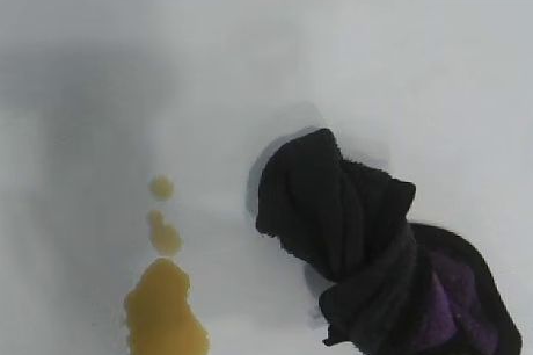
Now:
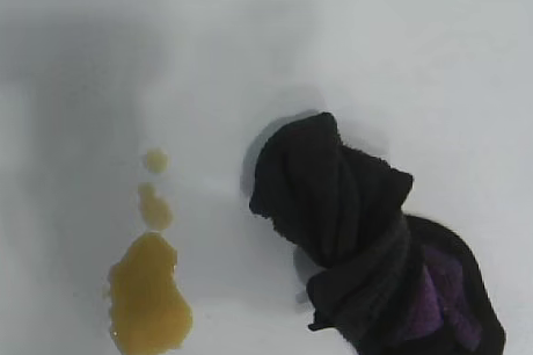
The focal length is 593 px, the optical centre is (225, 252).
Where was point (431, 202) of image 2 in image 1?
[436, 209]
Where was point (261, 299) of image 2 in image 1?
[275, 317]
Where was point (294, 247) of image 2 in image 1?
[303, 264]
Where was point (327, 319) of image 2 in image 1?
[341, 333]
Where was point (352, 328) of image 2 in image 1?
[367, 341]
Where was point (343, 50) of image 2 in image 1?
[337, 66]
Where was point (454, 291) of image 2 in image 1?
[467, 297]
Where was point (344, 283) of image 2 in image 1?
[355, 296]
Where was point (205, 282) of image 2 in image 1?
[219, 304]
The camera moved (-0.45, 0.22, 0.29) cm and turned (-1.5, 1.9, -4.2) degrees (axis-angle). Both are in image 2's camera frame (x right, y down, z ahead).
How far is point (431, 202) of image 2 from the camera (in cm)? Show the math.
Same point in image 1: (436, 209)
Lens distortion: small
With the camera's turn undone = (436, 209) rotated by (1.5, -1.9, 4.2) degrees = (418, 209)
Shift in x = 418 - 431 = -13 px
Pixels from centre = 418 - 225 = 193 px
Depth = (focal length * move right - pixels from centre * move ahead) / shift = (593 * (-0.45) - 193 * 0.29) / (-13) = (-266.85 - 55.97) / (-13) = -322.82 / (-13) = 24.8 cm
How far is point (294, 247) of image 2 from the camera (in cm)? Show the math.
Same point in image 1: (303, 264)
Lens distortion: small
With the camera's turn undone = (303, 264) rotated by (1.5, -1.9, 4.2) degrees = (283, 253)
Shift in x = 283 - 294 = -11 px
Pixels from centre = 283 - 225 = 58 px
Depth = (focal length * move right - pixels from centre * move ahead) / shift = (593 * (-0.45) - 58 * 0.29) / (-11) = (-266.85 - 16.82) / (-11) = -283.67 / (-11) = 25.8 cm
